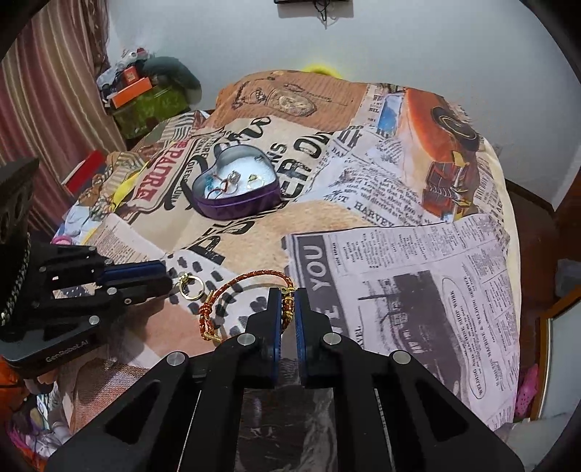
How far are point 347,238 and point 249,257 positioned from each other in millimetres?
91

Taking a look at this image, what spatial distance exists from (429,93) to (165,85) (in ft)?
5.258

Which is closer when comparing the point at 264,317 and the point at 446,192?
the point at 264,317

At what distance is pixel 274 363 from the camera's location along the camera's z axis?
0.233 ft

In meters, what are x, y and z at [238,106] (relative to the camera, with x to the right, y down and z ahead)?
(-0.107, -0.319, 0.463)

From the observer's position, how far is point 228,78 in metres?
1.228

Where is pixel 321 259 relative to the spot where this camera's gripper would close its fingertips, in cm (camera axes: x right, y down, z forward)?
(3.1, -2.0, 5.8)

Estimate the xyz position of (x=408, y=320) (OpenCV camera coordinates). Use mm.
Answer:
(104, 67, 156)

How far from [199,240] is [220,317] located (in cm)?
8.8

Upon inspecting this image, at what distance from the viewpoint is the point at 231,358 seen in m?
0.068

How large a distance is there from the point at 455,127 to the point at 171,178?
63.3 centimetres

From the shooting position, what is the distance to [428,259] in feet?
0.659

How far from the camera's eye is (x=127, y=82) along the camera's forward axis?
0.907 metres

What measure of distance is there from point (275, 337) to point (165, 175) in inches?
12.38

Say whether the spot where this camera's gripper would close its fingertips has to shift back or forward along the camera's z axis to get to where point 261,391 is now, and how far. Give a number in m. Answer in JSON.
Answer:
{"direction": "back", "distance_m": 0.018}

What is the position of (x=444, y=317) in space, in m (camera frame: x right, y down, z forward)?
(0.151, 0.073, 0.161)

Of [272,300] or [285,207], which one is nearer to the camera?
[272,300]

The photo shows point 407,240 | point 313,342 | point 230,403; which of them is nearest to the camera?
point 230,403

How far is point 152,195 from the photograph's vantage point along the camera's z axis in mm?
277

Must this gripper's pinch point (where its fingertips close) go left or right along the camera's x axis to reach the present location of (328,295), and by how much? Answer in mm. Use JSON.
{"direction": "right", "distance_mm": 32}

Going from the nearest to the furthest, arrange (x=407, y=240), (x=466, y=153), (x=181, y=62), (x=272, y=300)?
1. (x=272, y=300)
2. (x=407, y=240)
3. (x=466, y=153)
4. (x=181, y=62)

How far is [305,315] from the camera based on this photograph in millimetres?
95

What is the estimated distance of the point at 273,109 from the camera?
440mm

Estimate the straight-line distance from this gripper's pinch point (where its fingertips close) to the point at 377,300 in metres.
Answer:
0.080

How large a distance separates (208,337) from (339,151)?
12.17 inches

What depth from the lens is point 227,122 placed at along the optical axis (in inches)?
18.21

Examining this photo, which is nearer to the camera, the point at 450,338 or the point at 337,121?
the point at 450,338
